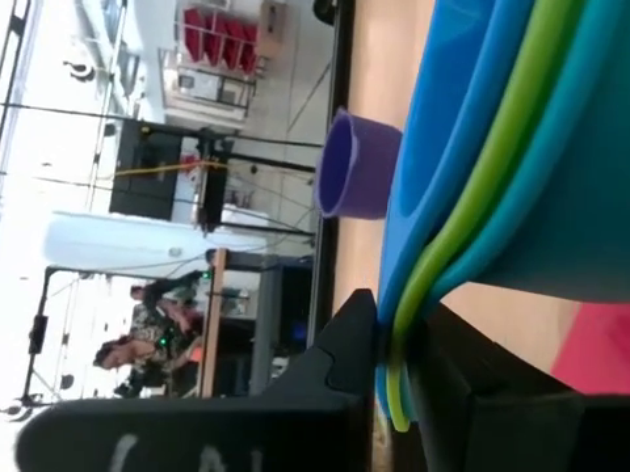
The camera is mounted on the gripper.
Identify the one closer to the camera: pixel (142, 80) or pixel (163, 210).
pixel (163, 210)
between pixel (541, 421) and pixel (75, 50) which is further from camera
pixel (75, 50)
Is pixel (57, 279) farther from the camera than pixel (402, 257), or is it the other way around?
pixel (57, 279)
